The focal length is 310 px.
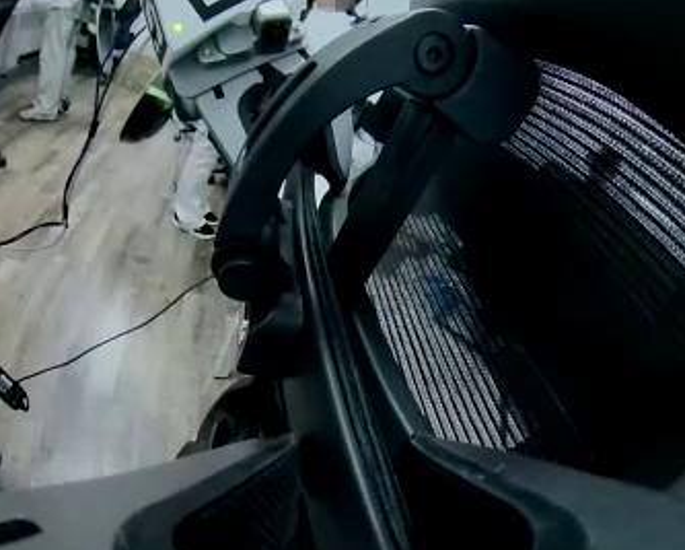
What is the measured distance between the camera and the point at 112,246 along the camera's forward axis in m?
1.263

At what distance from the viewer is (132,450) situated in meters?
0.795

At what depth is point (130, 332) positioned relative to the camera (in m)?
1.061

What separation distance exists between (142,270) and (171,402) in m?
0.630

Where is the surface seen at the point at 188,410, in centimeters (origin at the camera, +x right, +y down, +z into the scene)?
(-54.6, 47.4, 98.5)

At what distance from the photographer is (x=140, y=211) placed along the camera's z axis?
4.952 ft

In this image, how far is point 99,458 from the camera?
0.720 metres

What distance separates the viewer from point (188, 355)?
1.135 metres

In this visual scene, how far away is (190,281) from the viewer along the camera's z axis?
4.559ft

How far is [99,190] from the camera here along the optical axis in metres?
1.432

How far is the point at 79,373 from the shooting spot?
2.776 ft

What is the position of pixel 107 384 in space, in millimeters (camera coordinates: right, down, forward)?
(-795, 364, 885)

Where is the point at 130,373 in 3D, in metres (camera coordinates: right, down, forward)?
(-0.750, 0.345, 0.958)
